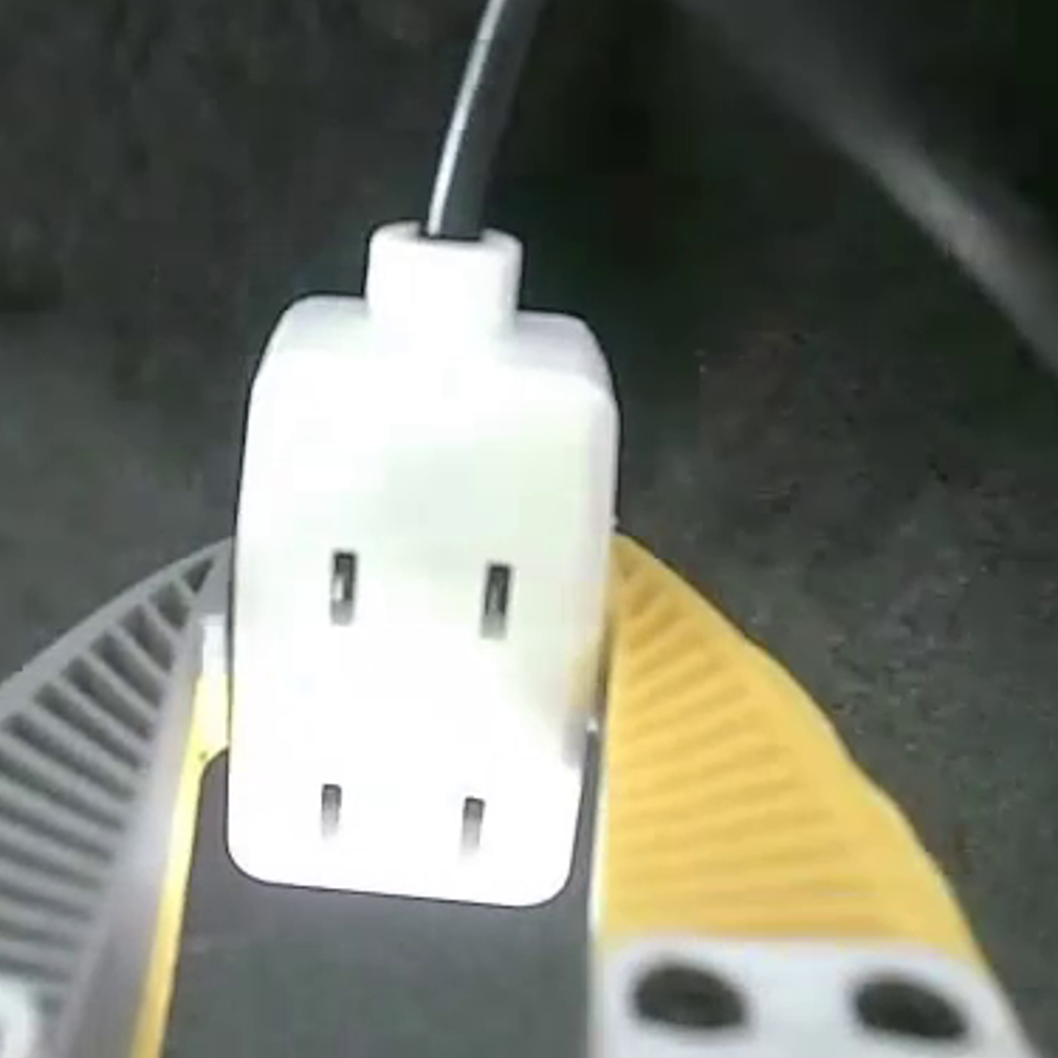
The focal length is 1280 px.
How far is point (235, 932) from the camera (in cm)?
15.7
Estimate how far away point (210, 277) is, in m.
0.125
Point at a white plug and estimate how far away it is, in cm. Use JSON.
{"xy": [430, 427], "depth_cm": 9.9}
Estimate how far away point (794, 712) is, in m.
0.089
